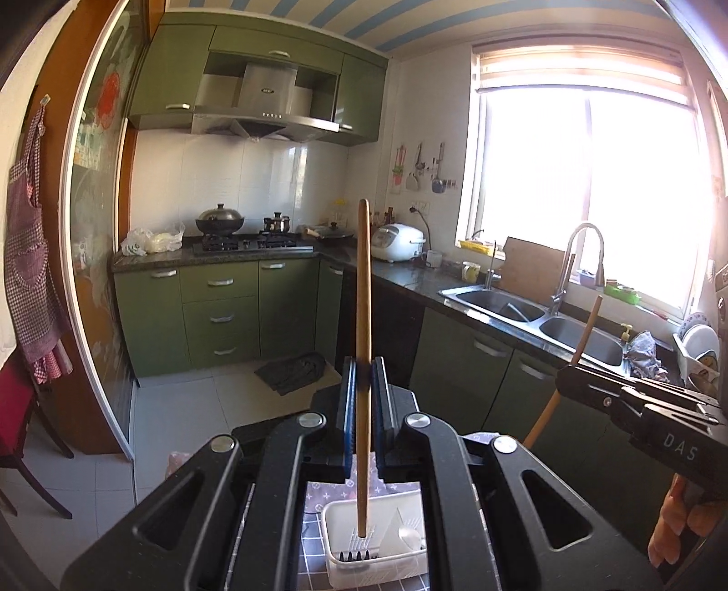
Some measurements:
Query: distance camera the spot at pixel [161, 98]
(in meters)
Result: 0.96 m.
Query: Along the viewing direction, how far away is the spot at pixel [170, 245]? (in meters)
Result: 1.38 m.
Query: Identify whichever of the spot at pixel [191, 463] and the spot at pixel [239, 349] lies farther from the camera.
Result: The spot at pixel [239, 349].
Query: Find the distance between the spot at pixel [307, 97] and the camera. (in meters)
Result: 1.79 m.
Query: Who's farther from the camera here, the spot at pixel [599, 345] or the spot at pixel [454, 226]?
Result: The spot at pixel [454, 226].
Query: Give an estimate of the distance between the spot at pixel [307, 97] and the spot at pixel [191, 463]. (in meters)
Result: 2.42 m.
